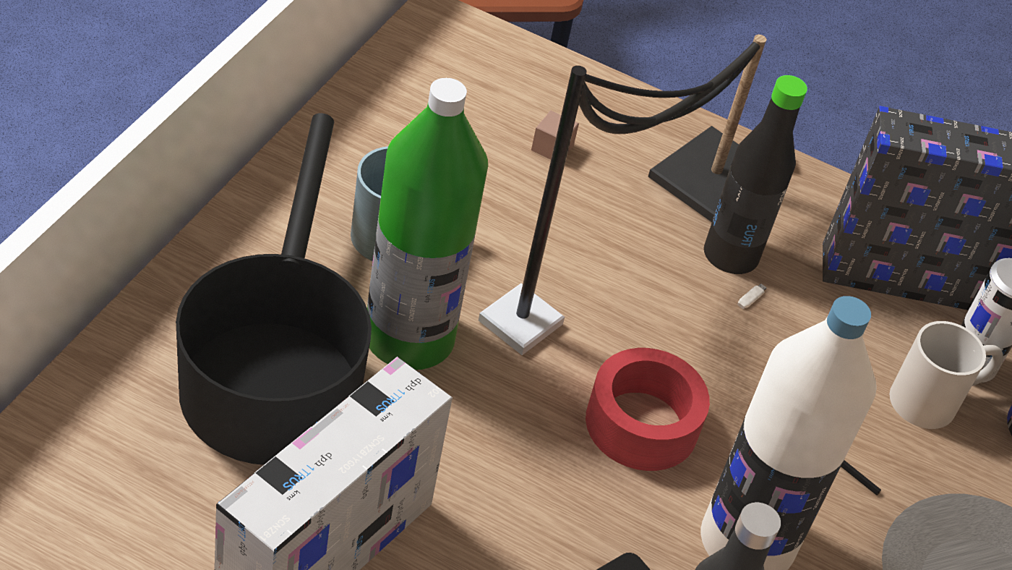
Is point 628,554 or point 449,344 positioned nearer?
point 628,554

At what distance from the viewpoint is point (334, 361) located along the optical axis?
1542 mm

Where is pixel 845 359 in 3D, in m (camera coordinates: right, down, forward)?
(0.260, 0.057, 1.264)

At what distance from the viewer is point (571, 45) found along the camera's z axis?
3190 mm

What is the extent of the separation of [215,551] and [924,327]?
2.326ft

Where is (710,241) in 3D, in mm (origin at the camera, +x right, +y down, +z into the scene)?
(211, -44, 1699)

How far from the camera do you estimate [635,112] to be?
6.076ft

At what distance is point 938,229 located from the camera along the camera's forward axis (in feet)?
5.379

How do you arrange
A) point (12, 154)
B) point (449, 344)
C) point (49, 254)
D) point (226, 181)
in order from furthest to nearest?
point (12, 154) > point (226, 181) > point (449, 344) > point (49, 254)

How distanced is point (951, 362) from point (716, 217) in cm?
27.3

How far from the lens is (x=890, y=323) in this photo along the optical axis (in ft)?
5.534

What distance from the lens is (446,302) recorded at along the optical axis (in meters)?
1.495

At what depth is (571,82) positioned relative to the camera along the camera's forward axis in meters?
1.380

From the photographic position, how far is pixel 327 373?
60.27 inches

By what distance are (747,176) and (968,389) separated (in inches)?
11.54

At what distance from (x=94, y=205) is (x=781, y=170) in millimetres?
650

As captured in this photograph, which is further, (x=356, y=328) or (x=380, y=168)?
(x=380, y=168)
